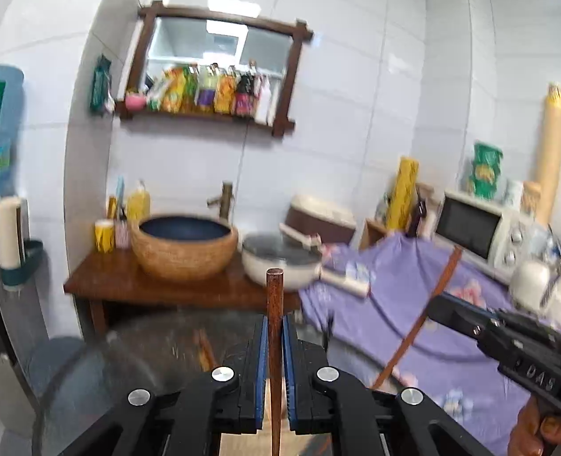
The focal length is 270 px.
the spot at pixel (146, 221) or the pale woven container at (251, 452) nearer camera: The pale woven container at (251, 452)
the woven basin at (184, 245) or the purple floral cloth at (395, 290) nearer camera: The woven basin
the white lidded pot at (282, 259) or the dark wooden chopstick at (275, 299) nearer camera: The dark wooden chopstick
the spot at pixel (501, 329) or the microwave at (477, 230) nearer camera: The spot at pixel (501, 329)
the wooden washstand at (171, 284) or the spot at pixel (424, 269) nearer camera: The wooden washstand at (171, 284)
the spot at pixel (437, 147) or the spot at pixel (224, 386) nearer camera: The spot at pixel (224, 386)
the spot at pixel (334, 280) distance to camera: 875 millimetres
